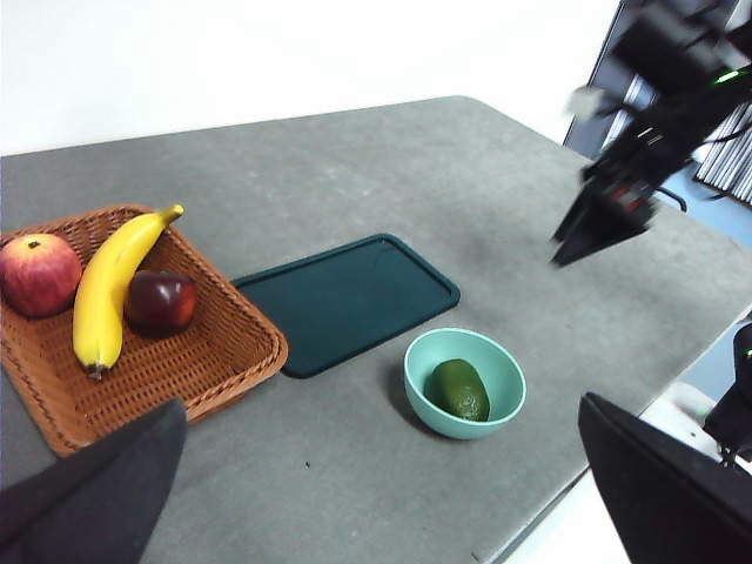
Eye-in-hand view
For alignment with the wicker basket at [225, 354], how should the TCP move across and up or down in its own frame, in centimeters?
Left 15.8 cm / down 18.0 cm.
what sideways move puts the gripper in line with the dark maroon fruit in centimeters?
Left 21.1 cm.
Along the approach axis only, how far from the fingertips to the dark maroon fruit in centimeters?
35.7 cm.
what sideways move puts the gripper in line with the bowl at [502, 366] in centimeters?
Right 12.0 cm.
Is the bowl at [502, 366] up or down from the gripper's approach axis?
Down.
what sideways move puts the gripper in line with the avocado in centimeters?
Right 7.0 cm.
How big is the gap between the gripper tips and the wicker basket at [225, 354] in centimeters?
43.5 cm.
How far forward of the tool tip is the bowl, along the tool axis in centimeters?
38.1 cm.
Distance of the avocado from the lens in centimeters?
51.0 cm.
